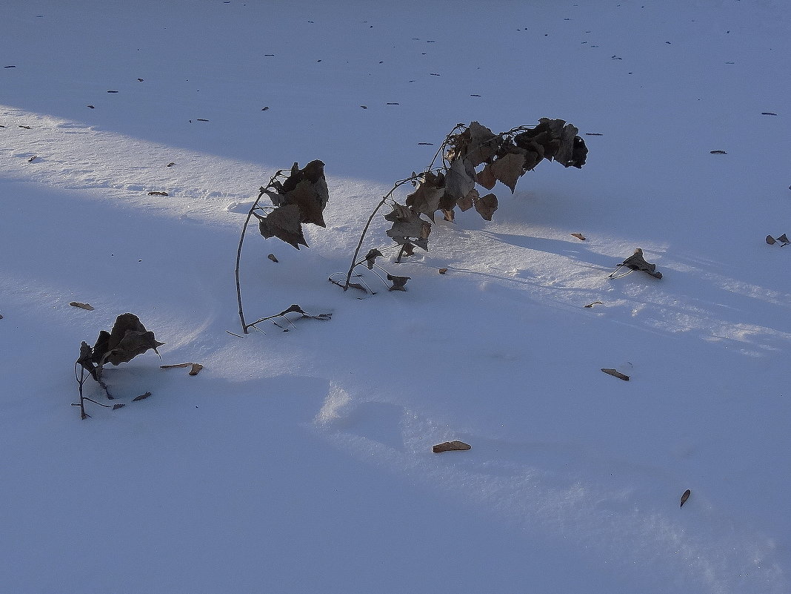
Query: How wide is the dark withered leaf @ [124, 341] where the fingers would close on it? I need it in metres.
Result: Around 0.05 m across.
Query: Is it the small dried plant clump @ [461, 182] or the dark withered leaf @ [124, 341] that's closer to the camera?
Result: It looks like the dark withered leaf is nearer.
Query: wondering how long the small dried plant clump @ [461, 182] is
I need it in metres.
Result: 0.41 m end to end.
